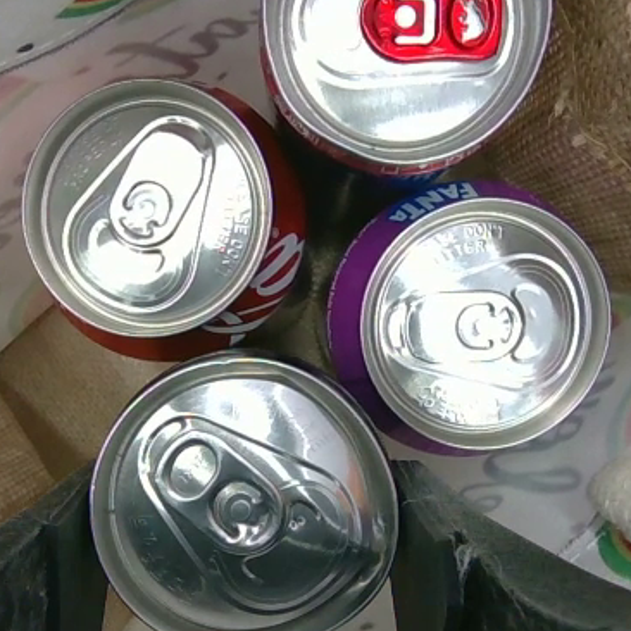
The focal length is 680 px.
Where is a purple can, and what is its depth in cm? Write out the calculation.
Pixel: (471, 306)
Edges: (380, 214), (556, 424)
Span in the image = sqrt((556 - 380)^2 + (424 - 214)^2) = 274 px
Physical span ≈ 6.0 cm
Depth = focal length * physical span / span in the image = 680 * 6.0 / 274 = 14.9 cm
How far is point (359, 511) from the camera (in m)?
0.12
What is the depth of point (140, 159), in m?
0.14
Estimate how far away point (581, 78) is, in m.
0.12
